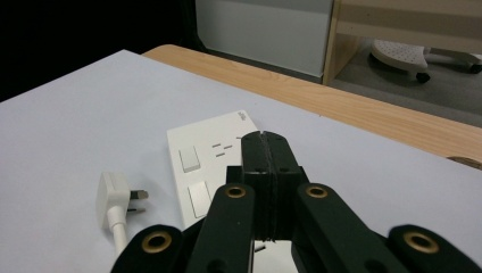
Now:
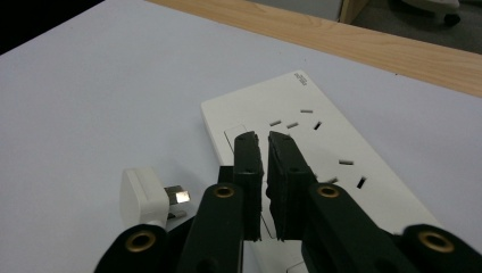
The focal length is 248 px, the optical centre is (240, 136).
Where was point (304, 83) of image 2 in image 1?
[243, 119]
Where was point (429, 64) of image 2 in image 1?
[353, 110]
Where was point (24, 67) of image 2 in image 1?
[39, 103]
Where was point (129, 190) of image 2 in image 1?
[103, 185]
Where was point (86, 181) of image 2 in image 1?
[74, 186]
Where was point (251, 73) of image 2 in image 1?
[213, 112]
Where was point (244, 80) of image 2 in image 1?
[207, 117]
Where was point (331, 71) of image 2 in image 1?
[273, 112]
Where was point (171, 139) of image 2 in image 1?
[144, 158]
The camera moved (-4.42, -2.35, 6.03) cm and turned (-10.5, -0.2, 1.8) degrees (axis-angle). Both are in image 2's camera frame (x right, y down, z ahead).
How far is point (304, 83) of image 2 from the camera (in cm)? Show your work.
Match in image 1: (243, 119)
Lens distortion: small
Without the rotation = (243, 119) rotated by (10.5, 0.2, -1.8) degrees = (243, 72)
Parallax in x = 243 - 304 = -61 px
Pixels from centre = 243 - 240 = 3 px
Depth = (focal length * move right - pixels from centre * move ahead) / parallax = (248 * (-4.42) - 3 * 6.03) / (-61) = (-1096.16 - 18.09) / (-61) = -1114.25 / (-61) = 18.3 cm
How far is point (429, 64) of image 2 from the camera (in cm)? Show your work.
Match in image 1: (353, 110)
Lens distortion: small
Without the rotation = (353, 110) rotated by (10.5, 0.2, -1.8) degrees = (357, 59)
Parallax in x = 357 - 429 = -72 px
Pixels from centre = 357 - 240 = 117 px
Depth = (focal length * move right - pixels from centre * move ahead) / parallax = (248 * (-4.42) - 117 * 6.03) / (-72) = (-1096.16 - 705.51) / (-72) = -1801.67 / (-72) = 25.0 cm
